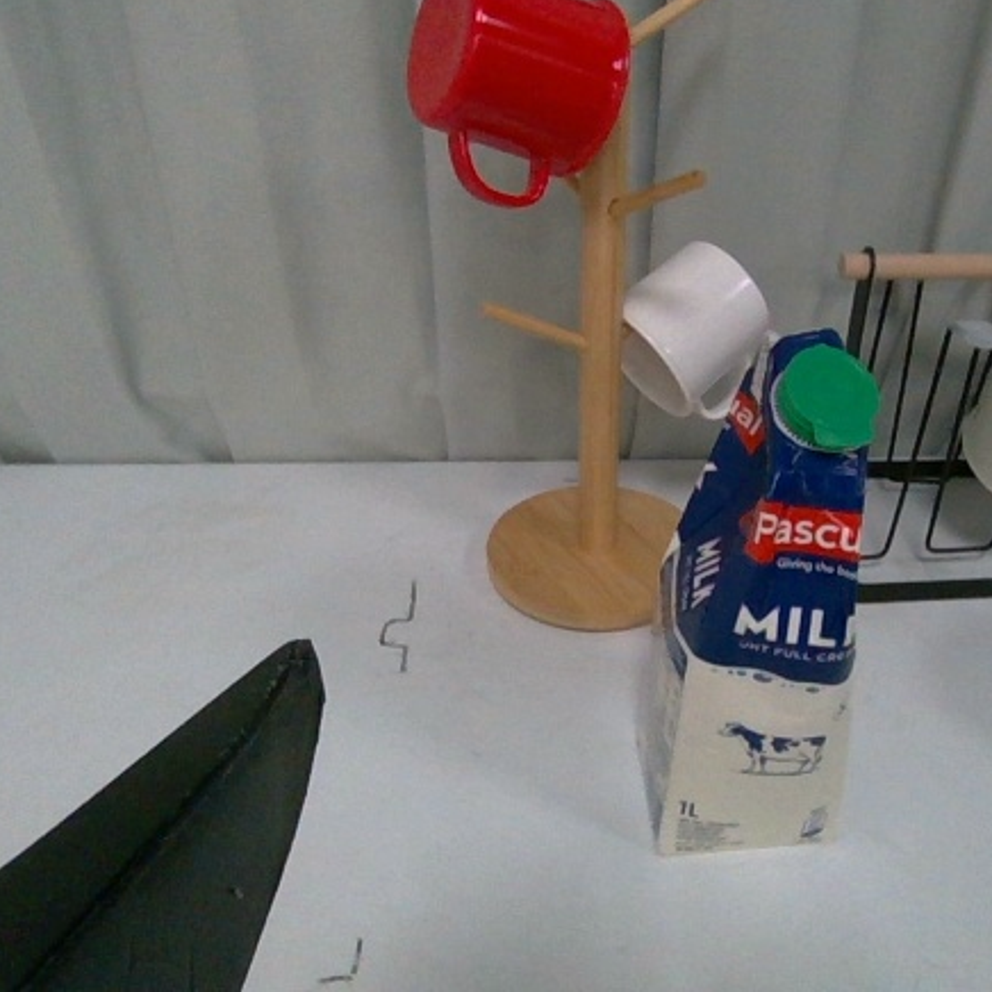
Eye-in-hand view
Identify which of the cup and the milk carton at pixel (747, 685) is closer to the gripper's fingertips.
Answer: The milk carton.
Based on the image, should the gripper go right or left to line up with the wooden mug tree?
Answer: Left.
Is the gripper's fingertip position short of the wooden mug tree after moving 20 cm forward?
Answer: Yep.
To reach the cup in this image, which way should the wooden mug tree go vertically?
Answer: Up.
